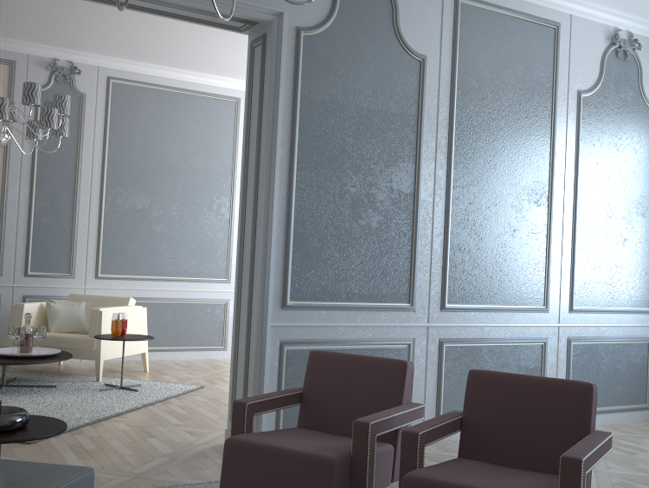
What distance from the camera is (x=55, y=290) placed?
271 inches

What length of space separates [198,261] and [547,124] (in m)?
3.89

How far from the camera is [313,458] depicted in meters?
2.50

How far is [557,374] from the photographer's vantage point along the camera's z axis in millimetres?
4811

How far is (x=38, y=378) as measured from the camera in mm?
5908

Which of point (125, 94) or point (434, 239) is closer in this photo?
point (434, 239)

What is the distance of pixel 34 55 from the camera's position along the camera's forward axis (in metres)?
6.79

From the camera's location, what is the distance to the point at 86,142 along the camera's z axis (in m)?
7.00

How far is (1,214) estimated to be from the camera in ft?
21.9

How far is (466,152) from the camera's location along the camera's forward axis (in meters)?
4.46

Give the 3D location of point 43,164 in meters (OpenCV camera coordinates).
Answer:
(-2.45, -0.70, 6.83)

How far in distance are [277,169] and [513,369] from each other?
1952mm

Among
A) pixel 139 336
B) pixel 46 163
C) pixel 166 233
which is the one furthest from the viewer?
pixel 166 233

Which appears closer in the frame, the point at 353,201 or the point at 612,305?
the point at 353,201

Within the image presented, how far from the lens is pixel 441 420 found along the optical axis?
2.60 metres

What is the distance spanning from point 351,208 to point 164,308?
12.2 ft

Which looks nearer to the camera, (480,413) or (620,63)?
(480,413)

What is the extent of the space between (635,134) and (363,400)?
3258 mm

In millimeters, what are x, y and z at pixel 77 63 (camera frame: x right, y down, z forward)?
(-2200, -1607, 6963)

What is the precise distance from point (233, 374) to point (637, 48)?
11.4ft

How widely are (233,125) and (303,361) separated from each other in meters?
4.19

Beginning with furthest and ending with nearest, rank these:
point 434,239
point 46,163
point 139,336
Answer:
1. point 46,163
2. point 139,336
3. point 434,239

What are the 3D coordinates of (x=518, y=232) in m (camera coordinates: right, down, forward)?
(1.19, -0.07, 4.65)
